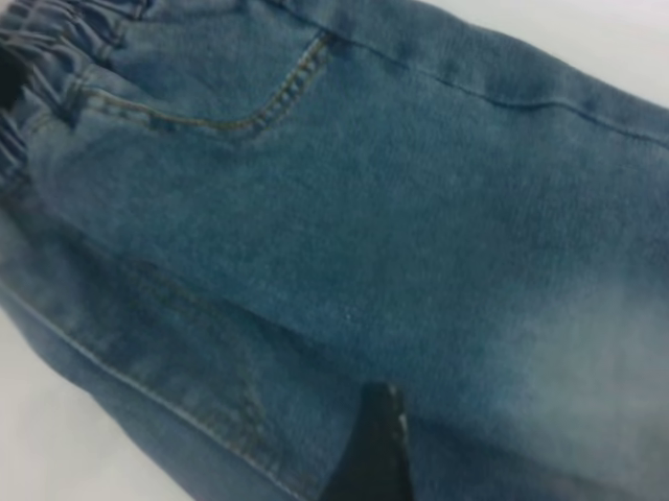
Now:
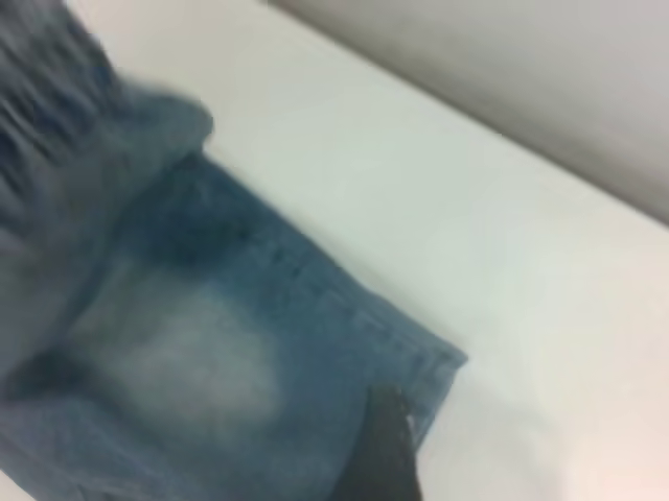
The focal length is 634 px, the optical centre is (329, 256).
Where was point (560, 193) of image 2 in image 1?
out of view
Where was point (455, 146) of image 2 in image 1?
out of view
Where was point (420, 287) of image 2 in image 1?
out of view
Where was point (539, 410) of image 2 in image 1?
out of view
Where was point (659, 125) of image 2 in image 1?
out of view
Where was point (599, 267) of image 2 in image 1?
out of view
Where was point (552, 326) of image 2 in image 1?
out of view
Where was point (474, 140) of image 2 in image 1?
out of view
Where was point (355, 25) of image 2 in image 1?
out of view
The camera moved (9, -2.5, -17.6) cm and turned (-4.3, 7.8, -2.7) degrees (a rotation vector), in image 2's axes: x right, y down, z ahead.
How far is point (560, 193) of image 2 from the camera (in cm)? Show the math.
Match in image 1: out of view, so can't triangulate
Depth by eye ~ 47.0 cm
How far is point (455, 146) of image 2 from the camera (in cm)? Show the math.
Match in image 1: out of view, so can't triangulate
Depth by eye ~ 47.5 cm
